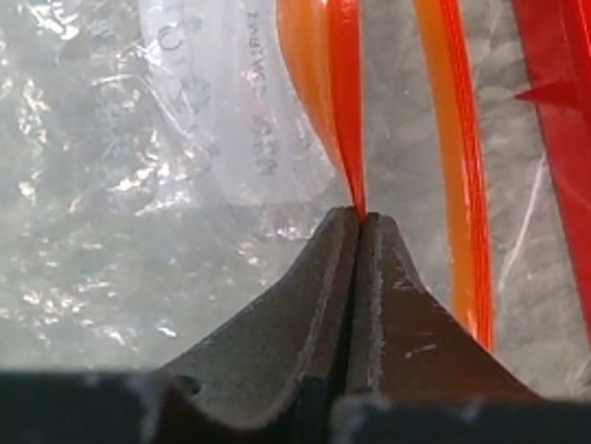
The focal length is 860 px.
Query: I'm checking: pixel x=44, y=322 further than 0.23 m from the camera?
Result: Yes.
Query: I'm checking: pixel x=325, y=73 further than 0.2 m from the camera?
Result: No.
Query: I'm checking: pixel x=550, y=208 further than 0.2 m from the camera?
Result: Yes.
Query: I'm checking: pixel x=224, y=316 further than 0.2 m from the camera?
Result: Yes.
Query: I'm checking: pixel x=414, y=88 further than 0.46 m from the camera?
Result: No.
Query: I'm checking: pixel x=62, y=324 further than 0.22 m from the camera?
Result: Yes.
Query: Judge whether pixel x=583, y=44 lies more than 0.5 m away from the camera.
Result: No.
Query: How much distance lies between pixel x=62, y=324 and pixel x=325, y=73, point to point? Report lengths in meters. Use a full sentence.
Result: The vector from pixel x=62, y=324 to pixel x=325, y=73 has a length of 0.211 m.
